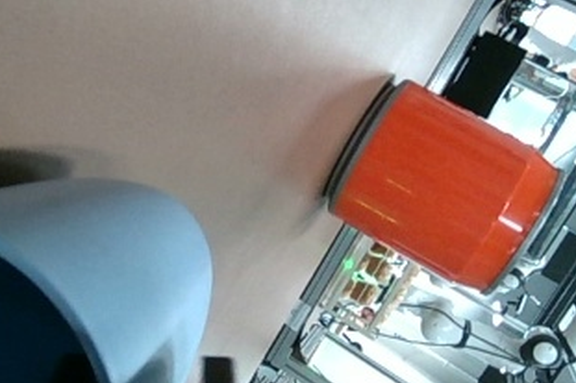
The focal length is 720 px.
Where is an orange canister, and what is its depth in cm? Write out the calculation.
Pixel: (449, 191)
Opposite edges: (402, 254), (479, 117)
Apparent size = √((479 − 402)² + (254 − 117)²) = 157 px
Actual size ≈ 17.3 cm
Depth = focal length × actual size / apparent size = 720 × 17.3 / 157 = 79.3 cm
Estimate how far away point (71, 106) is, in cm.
20.6
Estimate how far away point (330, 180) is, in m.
0.819
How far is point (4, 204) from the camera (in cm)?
14.6
